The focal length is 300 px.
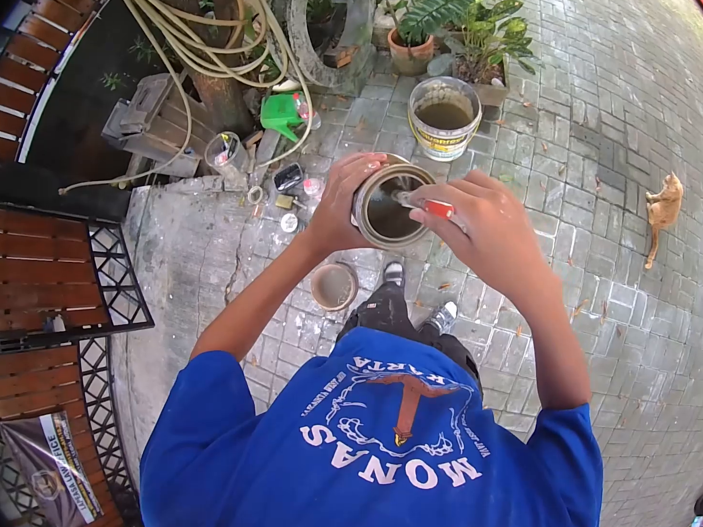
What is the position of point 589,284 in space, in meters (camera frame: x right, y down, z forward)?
(1.314, 0.110, 1.246)

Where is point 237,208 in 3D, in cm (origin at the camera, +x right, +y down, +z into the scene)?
(-74.8, -35.7, 181.1)

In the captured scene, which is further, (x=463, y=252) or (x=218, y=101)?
(x=218, y=101)

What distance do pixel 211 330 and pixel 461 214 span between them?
34.8cm

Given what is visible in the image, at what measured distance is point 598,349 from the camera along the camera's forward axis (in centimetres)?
121.9

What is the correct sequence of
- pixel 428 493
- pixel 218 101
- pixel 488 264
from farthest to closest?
pixel 218 101, pixel 488 264, pixel 428 493

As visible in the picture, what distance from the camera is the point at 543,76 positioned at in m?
1.297

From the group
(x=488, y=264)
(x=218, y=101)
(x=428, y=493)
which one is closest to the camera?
(x=428, y=493)

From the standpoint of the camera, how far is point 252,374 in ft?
5.788

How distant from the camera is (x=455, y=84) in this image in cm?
111.9

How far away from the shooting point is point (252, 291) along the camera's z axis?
0.387m

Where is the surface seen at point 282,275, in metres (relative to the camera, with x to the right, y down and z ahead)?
(-0.093, 0.015, 0.392)

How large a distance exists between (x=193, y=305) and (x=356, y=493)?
2045mm

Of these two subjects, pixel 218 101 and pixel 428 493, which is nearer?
pixel 428 493

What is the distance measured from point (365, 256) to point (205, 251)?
1108 millimetres

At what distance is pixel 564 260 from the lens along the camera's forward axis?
1277 mm

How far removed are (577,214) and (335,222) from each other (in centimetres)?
156.1

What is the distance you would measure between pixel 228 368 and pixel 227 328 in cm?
5.5

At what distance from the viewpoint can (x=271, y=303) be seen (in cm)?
39.1

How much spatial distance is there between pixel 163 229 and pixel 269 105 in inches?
48.69

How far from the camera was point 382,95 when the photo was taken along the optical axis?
162.0 centimetres

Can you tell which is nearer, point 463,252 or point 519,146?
point 463,252

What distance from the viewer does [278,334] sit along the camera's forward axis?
5.640 feet
